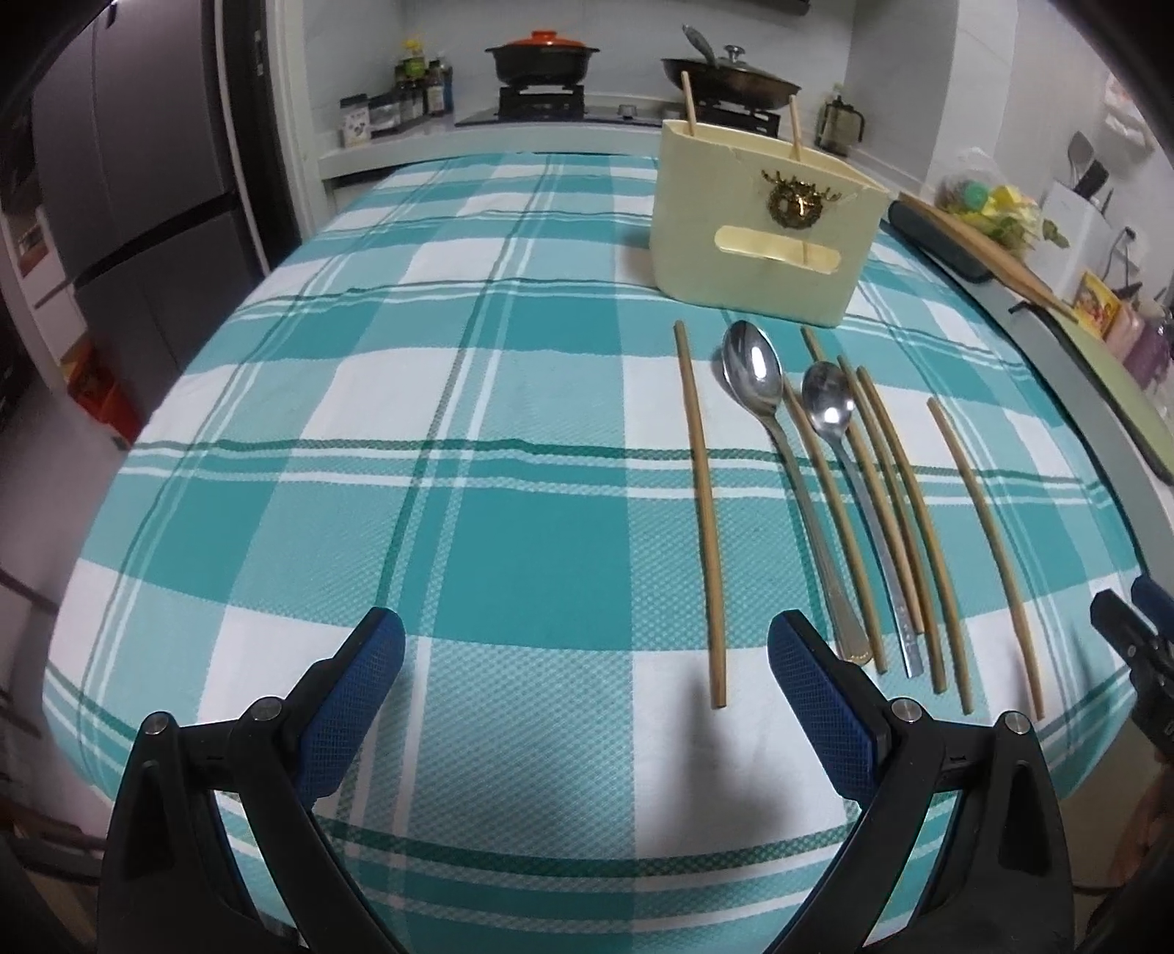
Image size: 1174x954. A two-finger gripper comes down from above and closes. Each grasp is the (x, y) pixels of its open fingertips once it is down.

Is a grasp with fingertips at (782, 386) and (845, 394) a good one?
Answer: Yes

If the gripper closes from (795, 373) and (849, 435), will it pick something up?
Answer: No

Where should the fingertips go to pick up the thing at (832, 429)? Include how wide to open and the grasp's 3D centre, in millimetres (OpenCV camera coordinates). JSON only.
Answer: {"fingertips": [[783, 399], [856, 405]], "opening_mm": 53, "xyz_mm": [137, -48, 232]}

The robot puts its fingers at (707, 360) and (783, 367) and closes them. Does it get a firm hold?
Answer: Yes

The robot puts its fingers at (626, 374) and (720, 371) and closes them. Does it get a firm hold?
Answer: No

